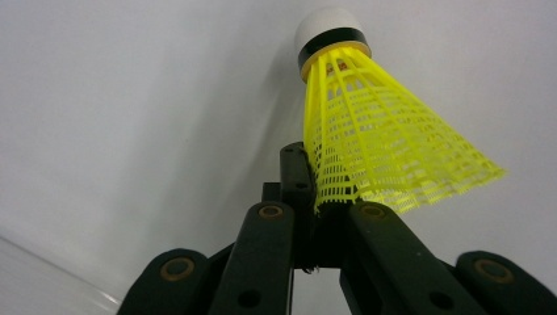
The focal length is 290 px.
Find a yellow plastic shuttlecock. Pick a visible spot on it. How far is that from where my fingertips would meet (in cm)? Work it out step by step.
Where the fingertips would meet: pixel (304, 162), depth ≈ 11.2 cm
Yellow plastic shuttlecock: pixel (392, 158), depth ≈ 7.8 cm
Forward = object depth − fingertip depth = 7.8 − 11.2 = -3.4 cm
Right of the fingertips ≈ 2.1 cm
Down from the fingertips ≈ -0.2 cm
Straight-line distance = √(forward² + right² + down²) = √((-3.4)² + 2.1² + (-0.2)²) = 4.0 cm
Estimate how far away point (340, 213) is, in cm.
8.0
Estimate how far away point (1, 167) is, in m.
0.173
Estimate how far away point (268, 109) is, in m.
0.151
